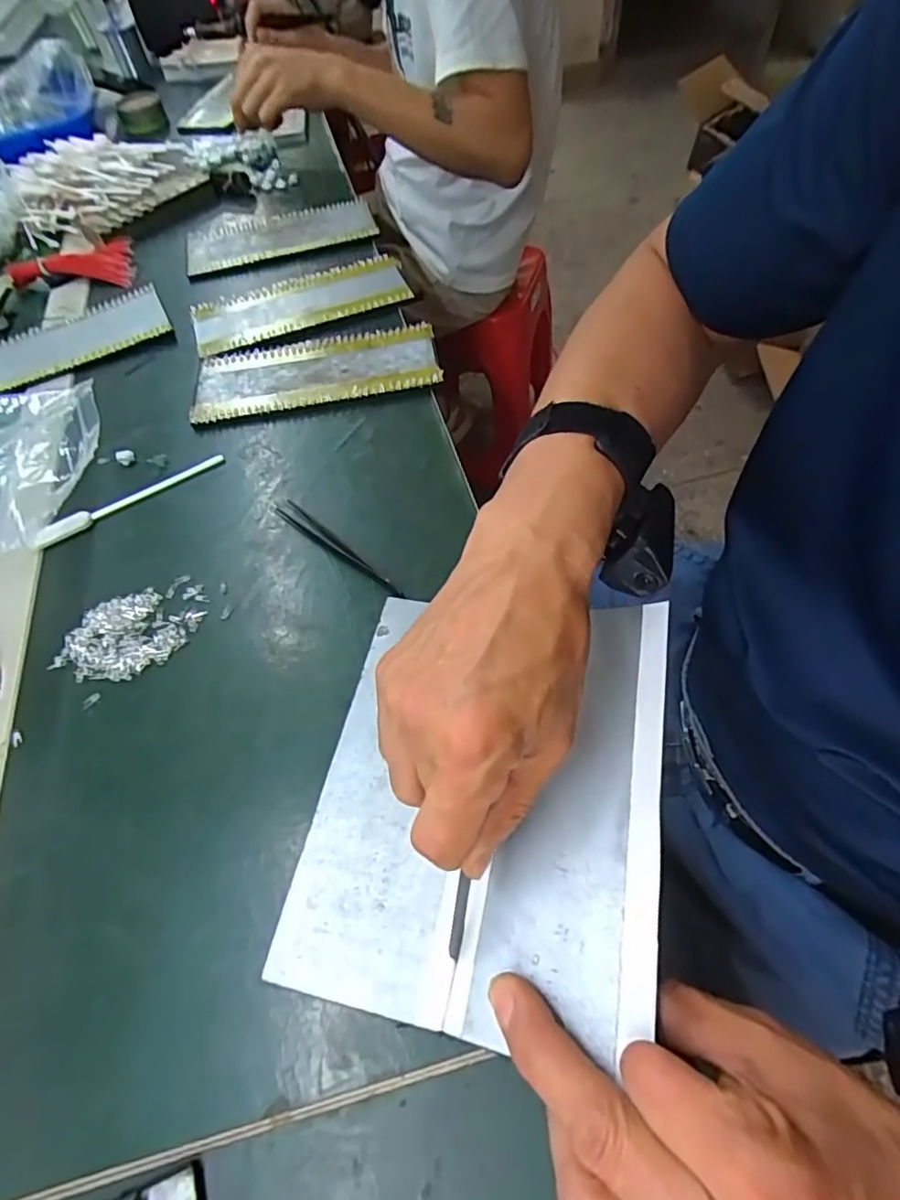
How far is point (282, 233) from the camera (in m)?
0.606
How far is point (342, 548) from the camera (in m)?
0.373
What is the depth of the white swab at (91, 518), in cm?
41.6
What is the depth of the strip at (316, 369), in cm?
47.9
